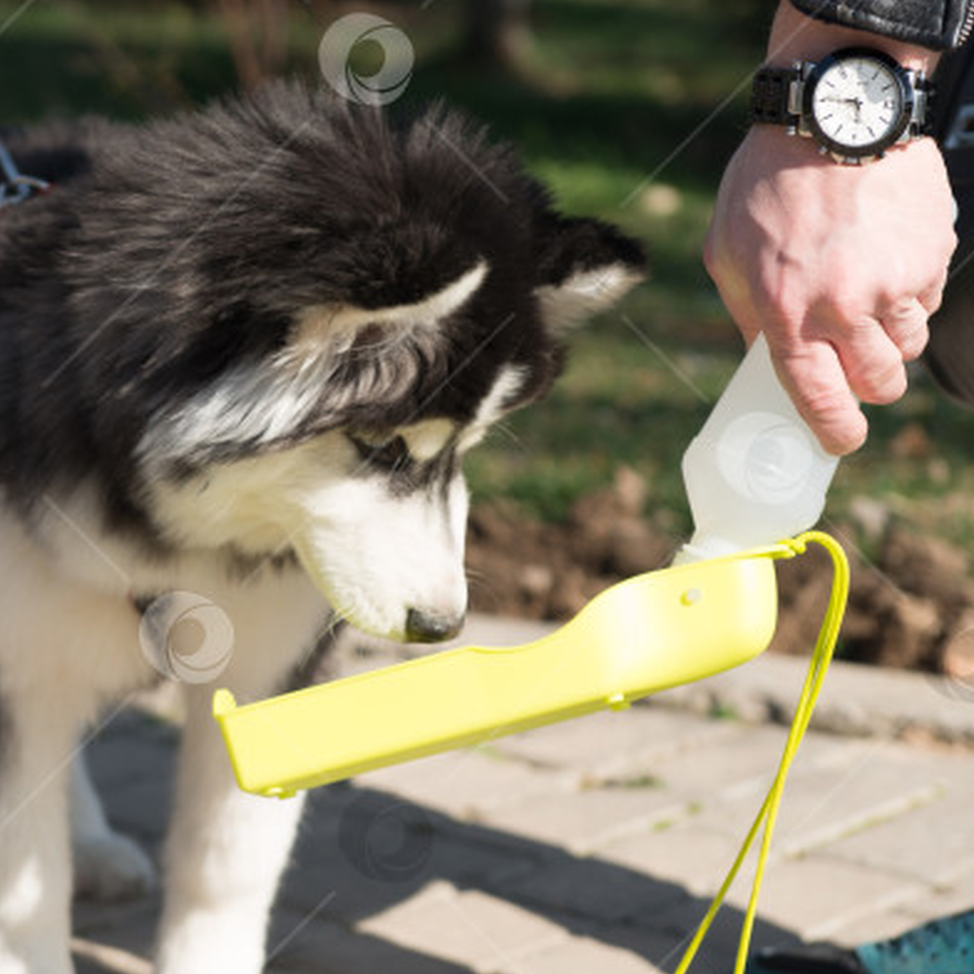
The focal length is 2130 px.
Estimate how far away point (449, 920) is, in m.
3.578
